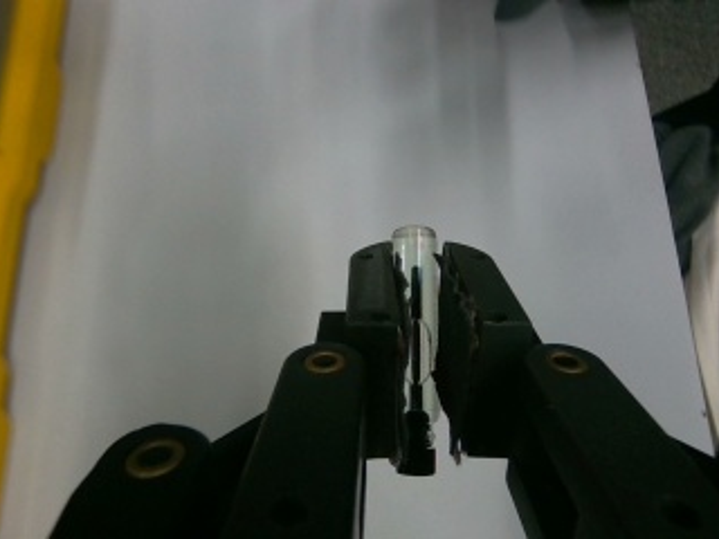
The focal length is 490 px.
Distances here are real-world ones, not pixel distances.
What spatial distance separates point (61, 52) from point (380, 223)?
0.717 ft

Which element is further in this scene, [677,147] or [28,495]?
[677,147]

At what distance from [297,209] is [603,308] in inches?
6.58

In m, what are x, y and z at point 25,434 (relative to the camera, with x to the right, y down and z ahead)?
(-0.159, 0.079, 0.235)

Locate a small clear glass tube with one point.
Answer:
(414, 326)

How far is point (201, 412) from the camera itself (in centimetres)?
23.6

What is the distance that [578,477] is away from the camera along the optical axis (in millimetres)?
52

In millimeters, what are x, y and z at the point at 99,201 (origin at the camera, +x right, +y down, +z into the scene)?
(-141, -37, 267)

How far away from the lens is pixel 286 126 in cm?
27.7

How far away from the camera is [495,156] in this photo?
0.270 meters

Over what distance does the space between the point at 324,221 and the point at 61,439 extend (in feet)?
0.543

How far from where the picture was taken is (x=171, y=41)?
294mm

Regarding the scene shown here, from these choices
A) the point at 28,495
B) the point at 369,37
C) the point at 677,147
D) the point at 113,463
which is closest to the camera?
the point at 113,463

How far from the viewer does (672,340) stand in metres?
0.241

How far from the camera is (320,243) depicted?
258mm

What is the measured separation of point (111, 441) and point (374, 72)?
0.240 m

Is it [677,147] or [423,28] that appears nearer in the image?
[423,28]

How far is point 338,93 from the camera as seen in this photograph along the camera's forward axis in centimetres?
28.3
